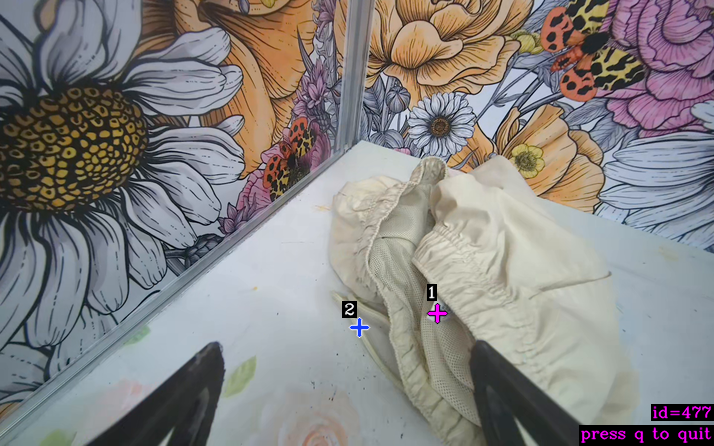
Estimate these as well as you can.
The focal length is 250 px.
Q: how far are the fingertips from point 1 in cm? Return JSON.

{"value_cm": 11.7}

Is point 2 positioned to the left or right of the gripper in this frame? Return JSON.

{"value": "right"}

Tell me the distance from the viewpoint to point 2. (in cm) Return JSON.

{"value_cm": 23.6}

